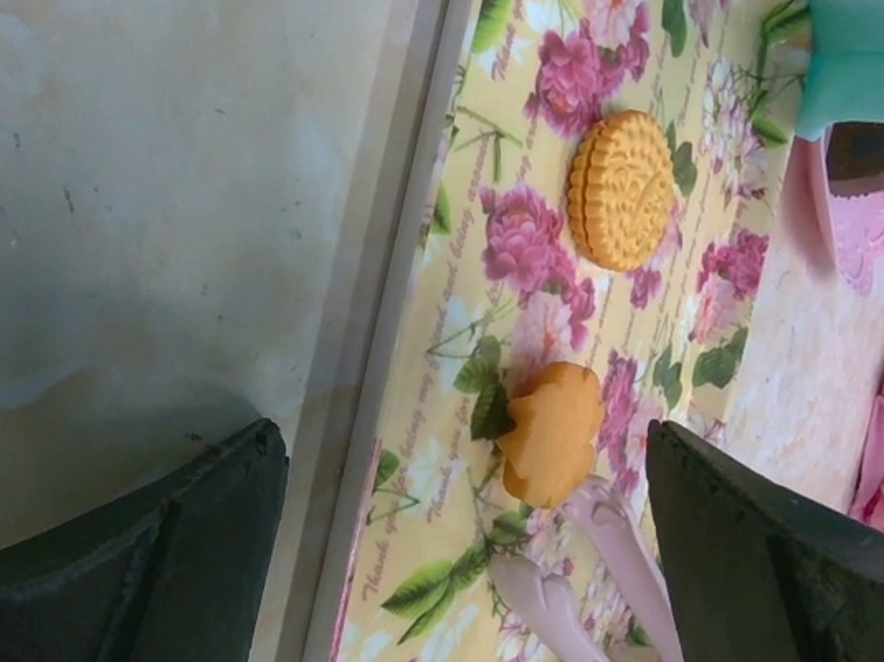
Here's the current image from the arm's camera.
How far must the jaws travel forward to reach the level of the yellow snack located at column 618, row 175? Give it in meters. 0.090 m.
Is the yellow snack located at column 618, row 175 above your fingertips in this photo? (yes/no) Yes.
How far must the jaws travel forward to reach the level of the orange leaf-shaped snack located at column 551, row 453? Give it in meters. 0.026 m.
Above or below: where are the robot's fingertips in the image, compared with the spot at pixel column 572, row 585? Above.
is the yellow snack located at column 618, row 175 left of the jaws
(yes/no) No.
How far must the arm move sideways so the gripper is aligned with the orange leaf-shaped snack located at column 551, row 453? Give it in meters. 0.025 m right.
